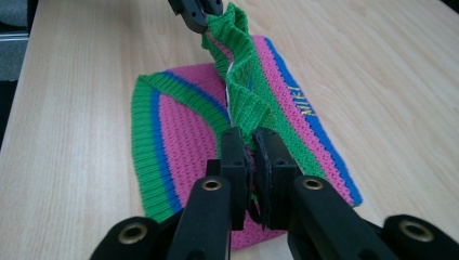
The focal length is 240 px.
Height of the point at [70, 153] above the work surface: 0.0 in
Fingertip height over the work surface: 2.8 in
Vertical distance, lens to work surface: 6.6 in
